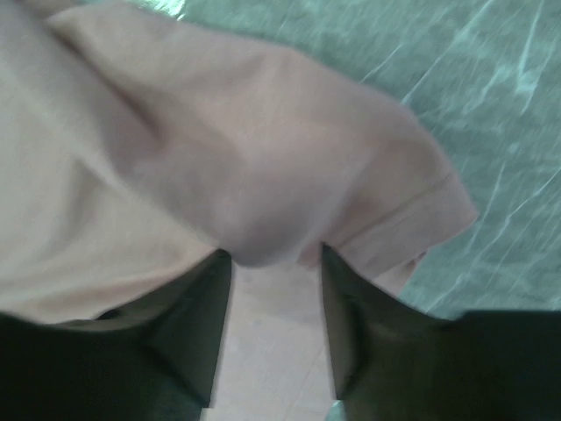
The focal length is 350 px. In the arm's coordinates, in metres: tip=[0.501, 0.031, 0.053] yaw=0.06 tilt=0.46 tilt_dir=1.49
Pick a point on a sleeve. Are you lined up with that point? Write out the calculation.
Sleeve: pixel (263, 167)
Going straight down, the gripper lands at: (273, 226)
Gap right in the image ≈ -0.004 m
Gap up in the image ≈ 0.030 m
Image right, in the arm's axes = (cos(yaw), sin(yaw)) = (cos(0.06), sin(0.06)) = (0.998, 0.060)
Image up, in the arm's axes = (-sin(yaw), cos(yaw)) = (-0.060, 0.998)
Move = gap right × image right + gap up × image up = -0.004 × (0.998, 0.060) + 0.030 × (-0.060, 0.998) = (-0.006, 0.030) m
Target = tip + move = (0.501, 0.031) + (-0.006, 0.030) = (0.495, 0.061) m
Length of the move = √((-0.006)² + 0.030²) = 0.031 m
Lined up (within 0.02 m)? 0.031 ≥ 0.02, so no
